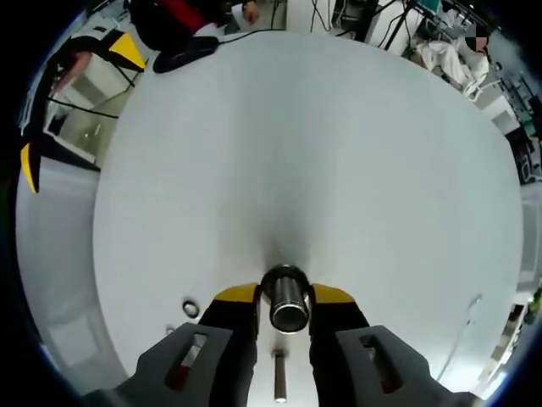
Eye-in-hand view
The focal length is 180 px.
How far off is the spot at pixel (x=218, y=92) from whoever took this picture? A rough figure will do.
17 cm
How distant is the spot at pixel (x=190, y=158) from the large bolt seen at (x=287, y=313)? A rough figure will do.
16 cm
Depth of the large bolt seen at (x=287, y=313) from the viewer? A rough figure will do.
7 cm
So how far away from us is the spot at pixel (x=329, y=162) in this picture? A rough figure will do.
15 cm
